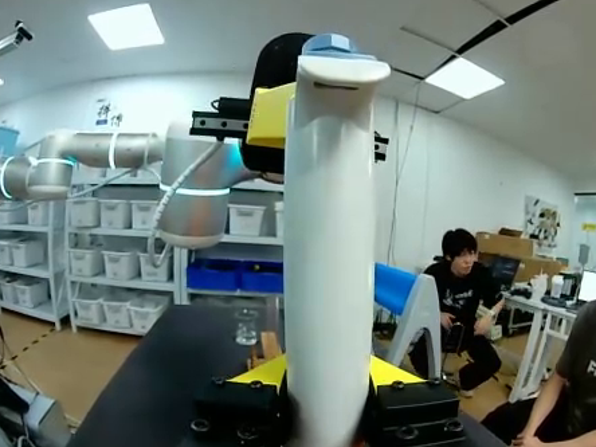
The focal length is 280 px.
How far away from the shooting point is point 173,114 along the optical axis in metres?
2.57

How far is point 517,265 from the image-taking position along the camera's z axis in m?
1.72

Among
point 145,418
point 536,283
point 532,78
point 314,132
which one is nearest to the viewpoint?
point 314,132

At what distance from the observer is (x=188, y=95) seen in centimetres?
258.6

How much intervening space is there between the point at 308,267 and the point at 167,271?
240.1cm

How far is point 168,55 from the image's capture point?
7.226 ft

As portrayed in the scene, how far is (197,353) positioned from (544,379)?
99.42 inches

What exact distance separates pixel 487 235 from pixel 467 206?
0.48 metres

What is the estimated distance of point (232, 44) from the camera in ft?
7.01

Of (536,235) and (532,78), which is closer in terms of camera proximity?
(532,78)

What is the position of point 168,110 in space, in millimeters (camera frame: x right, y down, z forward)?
(-1351, -1182, 2557)

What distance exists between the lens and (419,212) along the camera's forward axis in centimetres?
301.3

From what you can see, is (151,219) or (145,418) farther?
(151,219)

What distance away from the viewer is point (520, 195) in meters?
3.30

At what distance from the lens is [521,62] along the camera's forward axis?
4.969ft

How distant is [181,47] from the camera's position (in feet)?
6.88

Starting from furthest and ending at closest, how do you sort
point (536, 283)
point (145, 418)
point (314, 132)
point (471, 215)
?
point (471, 215) → point (536, 283) → point (145, 418) → point (314, 132)

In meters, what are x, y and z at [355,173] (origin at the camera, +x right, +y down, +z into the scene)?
(0.014, -0.013, 0.072)

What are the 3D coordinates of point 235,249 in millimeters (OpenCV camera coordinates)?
(-609, 238, 2708)

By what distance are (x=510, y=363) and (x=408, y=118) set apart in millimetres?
2824

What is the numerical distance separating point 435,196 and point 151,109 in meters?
3.32

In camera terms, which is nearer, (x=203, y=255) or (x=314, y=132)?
(x=314, y=132)

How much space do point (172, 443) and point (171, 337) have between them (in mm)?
424
